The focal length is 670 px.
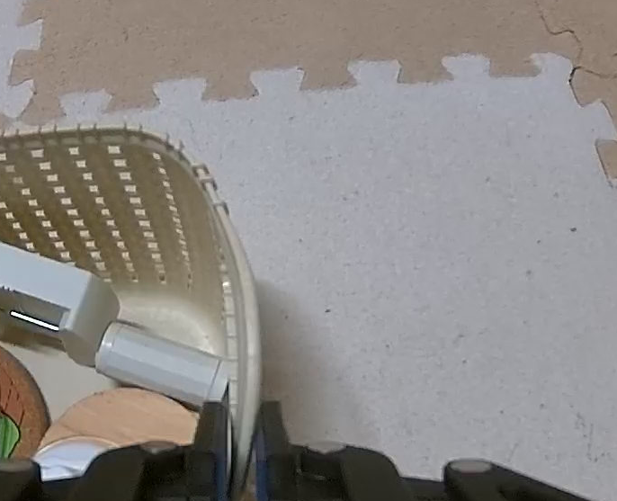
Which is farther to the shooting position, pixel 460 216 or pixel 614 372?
pixel 460 216

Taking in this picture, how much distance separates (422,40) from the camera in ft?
1.07

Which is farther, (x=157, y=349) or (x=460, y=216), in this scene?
(x=460, y=216)

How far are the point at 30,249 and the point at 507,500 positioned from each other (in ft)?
0.66

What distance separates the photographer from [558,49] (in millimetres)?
324

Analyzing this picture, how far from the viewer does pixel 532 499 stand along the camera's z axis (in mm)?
82

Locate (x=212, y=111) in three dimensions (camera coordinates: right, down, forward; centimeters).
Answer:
(-4.4, -6.5, 30.6)

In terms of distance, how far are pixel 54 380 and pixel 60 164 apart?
0.09 m

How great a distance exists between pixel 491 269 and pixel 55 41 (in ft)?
0.82

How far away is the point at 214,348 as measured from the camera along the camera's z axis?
245mm

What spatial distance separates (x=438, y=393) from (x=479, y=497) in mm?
167

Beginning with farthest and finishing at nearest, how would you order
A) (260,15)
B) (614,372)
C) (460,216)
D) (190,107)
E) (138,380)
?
(260,15)
(190,107)
(460,216)
(614,372)
(138,380)

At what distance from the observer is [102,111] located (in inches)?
12.09

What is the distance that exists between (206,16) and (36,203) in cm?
16.9

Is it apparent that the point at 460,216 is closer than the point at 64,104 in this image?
Yes

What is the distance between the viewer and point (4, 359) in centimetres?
23.9

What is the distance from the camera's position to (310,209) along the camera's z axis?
281mm

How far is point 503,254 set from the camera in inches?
10.66

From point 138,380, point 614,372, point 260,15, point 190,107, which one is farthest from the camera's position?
point 260,15

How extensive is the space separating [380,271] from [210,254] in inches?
3.23

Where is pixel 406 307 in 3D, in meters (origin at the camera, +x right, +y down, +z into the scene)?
(0.039, 0.022, 0.260)

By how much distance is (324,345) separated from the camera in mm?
253

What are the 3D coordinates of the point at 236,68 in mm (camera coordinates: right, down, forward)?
(-34, -89, 318)
